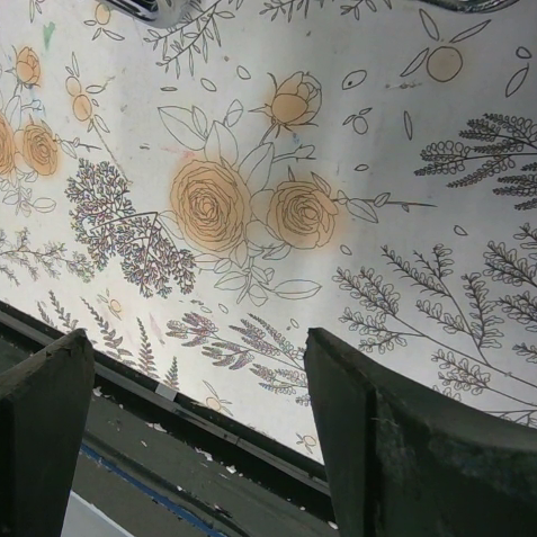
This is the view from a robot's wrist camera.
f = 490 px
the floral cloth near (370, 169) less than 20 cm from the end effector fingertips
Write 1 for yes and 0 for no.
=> 1
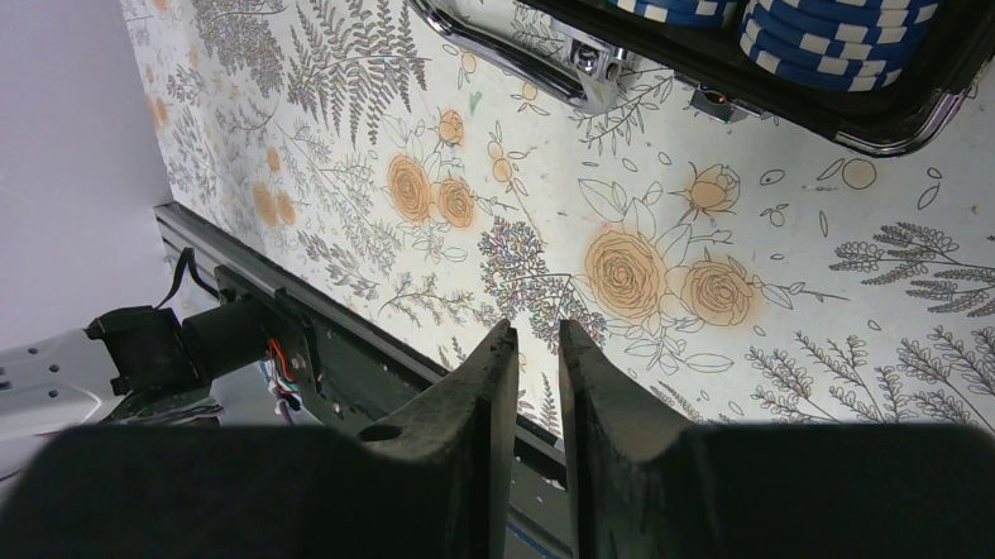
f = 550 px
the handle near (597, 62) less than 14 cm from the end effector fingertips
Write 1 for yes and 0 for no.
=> 1
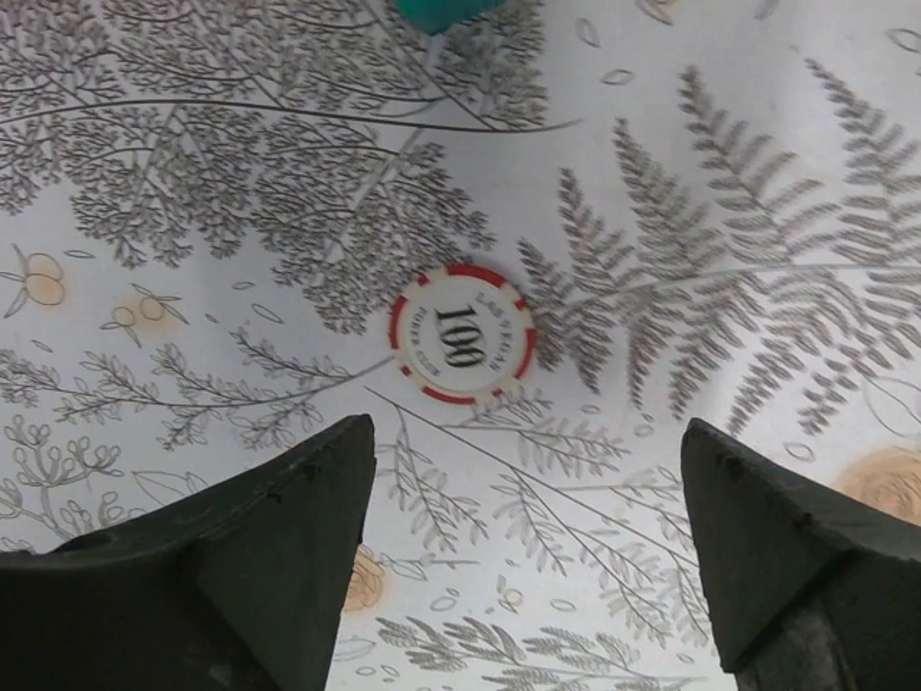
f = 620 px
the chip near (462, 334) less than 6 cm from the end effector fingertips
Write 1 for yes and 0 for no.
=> 1
